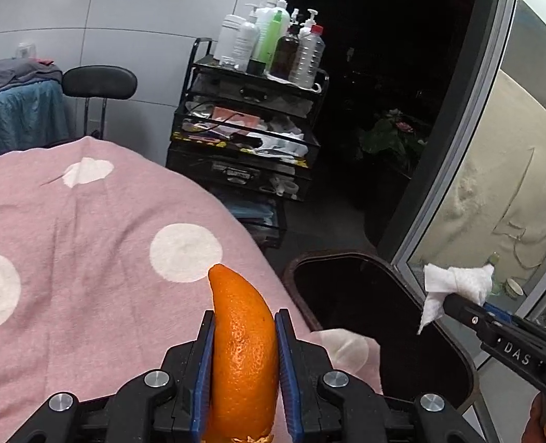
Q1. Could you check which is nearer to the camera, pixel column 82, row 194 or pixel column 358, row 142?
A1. Pixel column 82, row 194 is the nearer one.

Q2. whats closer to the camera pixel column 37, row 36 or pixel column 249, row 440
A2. Pixel column 249, row 440.

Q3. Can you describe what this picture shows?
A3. A black gripper is in front of an orange object over a pink cover with white spots, while another black gripper at the right holds a crumpled white piece near a dark round bin, with a black cart of bottles behind.

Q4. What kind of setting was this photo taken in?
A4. It is an indoor room with a padded surface under a patterned cover and a glass-panelled door or partition at one side.

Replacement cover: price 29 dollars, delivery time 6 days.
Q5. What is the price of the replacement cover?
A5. 29 dollars

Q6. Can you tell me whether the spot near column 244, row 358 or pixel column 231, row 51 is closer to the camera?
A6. The spot near column 244, row 358 sits closer.

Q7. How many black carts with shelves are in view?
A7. There is one black cart with shelves.

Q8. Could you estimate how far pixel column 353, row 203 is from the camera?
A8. The camera is 2522 mm from pixel column 353, row 203.

